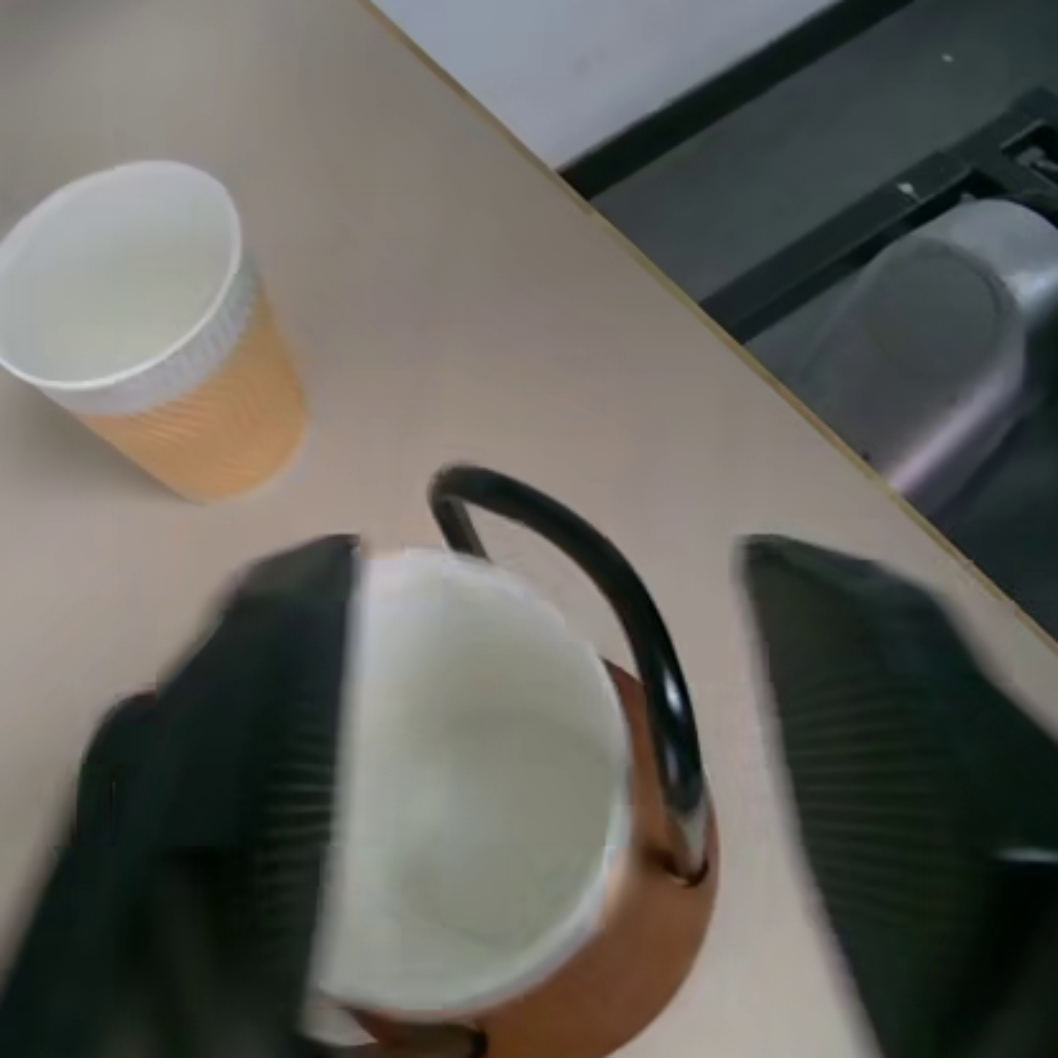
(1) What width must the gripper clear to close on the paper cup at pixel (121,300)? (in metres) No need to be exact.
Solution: approximately 0.06 m
